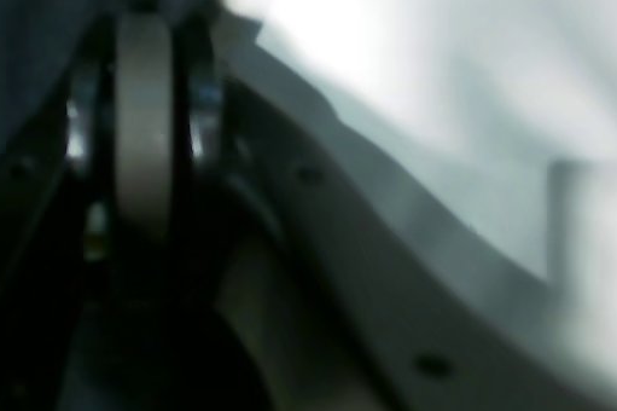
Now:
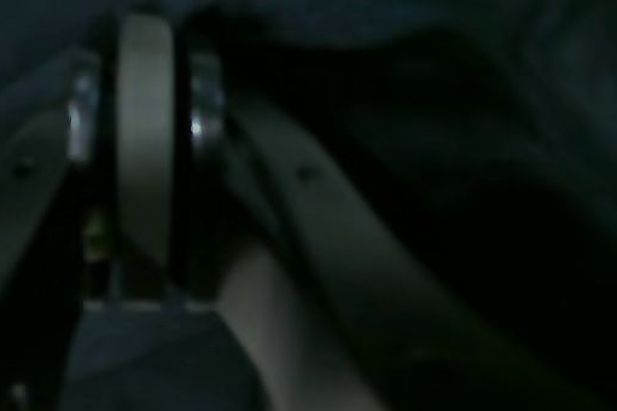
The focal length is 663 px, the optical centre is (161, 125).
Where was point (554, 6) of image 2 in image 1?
out of view
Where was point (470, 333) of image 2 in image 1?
on the gripper
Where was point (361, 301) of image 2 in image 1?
on the gripper
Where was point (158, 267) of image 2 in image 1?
on the gripper
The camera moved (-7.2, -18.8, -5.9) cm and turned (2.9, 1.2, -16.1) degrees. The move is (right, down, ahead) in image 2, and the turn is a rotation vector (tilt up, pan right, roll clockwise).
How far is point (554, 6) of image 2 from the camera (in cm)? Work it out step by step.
Match in image 1: out of view, so can't triangulate
Depth ≈ 13.3 cm
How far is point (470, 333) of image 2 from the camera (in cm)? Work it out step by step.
Match in image 1: it moves with the camera, so can't triangulate
Depth ≈ 6.1 cm
